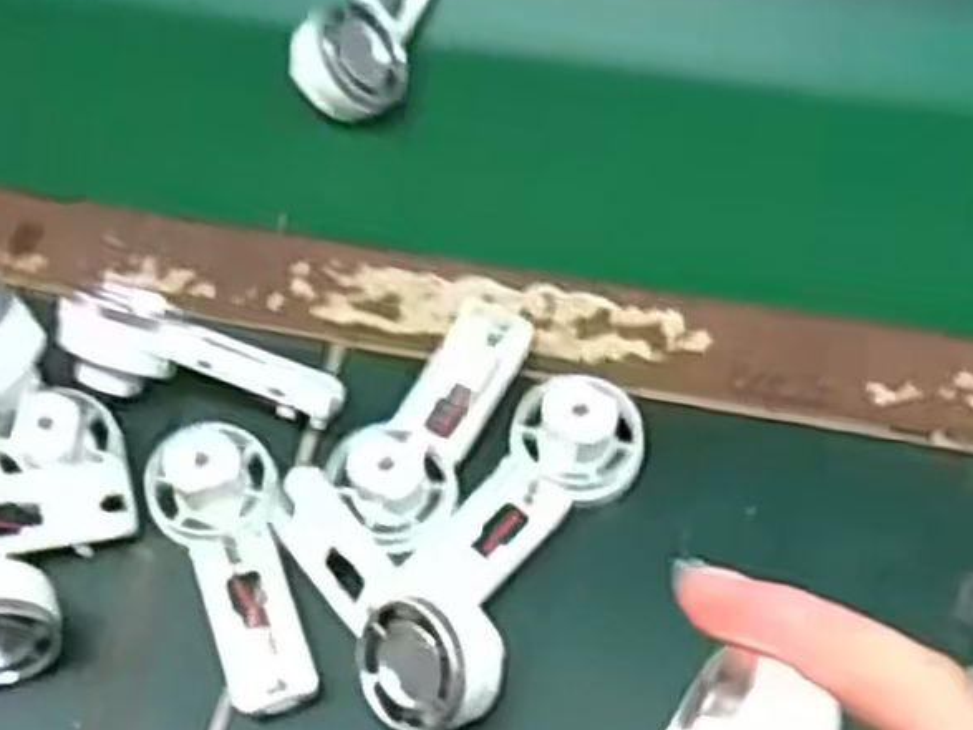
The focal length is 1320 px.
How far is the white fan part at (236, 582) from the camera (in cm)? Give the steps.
Edge pixels: (198, 422), (271, 717)
True size ≈ 9.2 cm
Size in pixels = sqrt((271 - 198)^2 + (717 - 422)^2) = 304 px
Depth = focal length * true size / size in pixels = 1320 * 9.2 / 304 = 39.9 cm
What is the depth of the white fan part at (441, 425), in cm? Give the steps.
Edge pixels: (531, 324), (356, 517)
True size ≈ 8.2 cm
Size in pixels = sqrt((531 - 356)^2 + (517 - 324)^2) = 261 px
Depth = focal length * true size / size in pixels = 1320 * 8.2 / 261 = 41.5 cm
